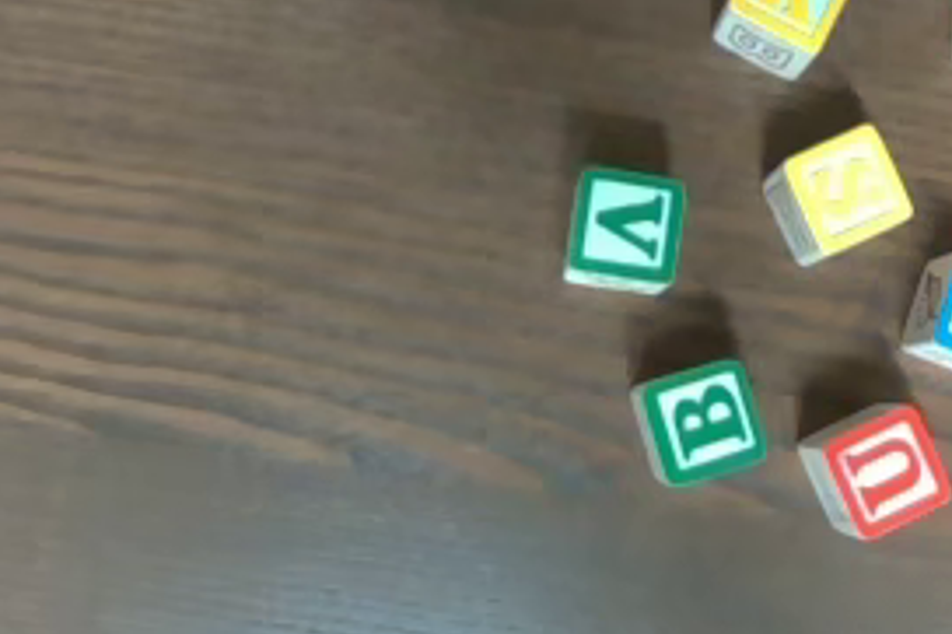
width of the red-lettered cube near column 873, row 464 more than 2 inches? Nope.
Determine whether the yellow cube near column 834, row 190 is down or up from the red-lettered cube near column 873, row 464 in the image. up
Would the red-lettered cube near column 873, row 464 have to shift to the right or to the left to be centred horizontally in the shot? left
